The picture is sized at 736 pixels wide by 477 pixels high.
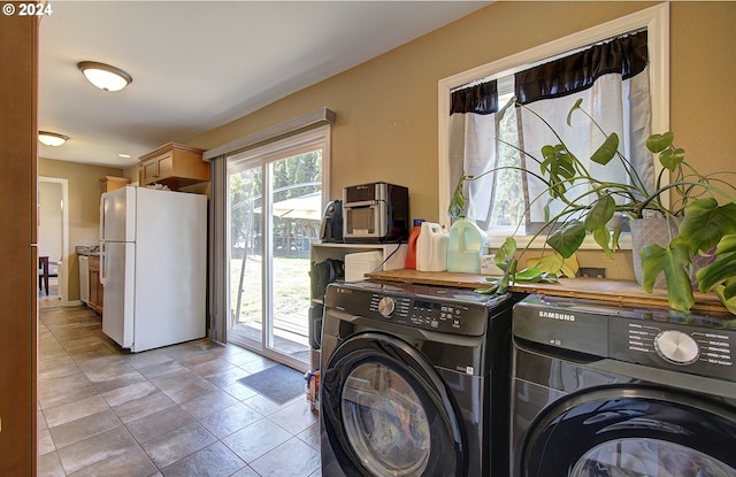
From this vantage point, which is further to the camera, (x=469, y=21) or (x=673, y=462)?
(x=469, y=21)

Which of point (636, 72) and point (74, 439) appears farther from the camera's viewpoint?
point (74, 439)

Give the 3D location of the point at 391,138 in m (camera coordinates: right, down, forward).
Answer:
(0.17, -0.70, 2.21)

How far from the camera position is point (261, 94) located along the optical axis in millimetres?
2953

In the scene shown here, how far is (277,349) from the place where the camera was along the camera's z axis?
311cm

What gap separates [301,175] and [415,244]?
1553 millimetres

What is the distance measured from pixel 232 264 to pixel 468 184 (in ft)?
9.62

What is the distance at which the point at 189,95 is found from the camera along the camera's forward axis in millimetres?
2990

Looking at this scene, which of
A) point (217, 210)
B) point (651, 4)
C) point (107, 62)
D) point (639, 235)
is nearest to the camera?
point (639, 235)

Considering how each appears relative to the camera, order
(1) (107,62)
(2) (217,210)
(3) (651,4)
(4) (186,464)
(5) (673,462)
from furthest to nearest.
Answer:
1. (2) (217,210)
2. (1) (107,62)
3. (4) (186,464)
4. (3) (651,4)
5. (5) (673,462)

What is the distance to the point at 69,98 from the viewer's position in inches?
119

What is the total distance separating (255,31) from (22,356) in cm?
206

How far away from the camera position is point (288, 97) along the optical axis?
9.69 ft

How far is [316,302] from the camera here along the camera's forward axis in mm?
2295

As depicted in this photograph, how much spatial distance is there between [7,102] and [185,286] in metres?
2.81

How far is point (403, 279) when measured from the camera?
151cm

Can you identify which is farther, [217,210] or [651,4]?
[217,210]

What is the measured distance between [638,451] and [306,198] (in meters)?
2.66

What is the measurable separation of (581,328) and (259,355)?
307 cm

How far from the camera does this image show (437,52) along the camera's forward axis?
2.02 meters

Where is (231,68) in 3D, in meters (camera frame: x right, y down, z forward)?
(-1.08, -1.35, 2.49)

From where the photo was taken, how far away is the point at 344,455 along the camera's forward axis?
1250 mm

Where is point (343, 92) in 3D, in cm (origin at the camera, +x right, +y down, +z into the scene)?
(-20, -117, 252)
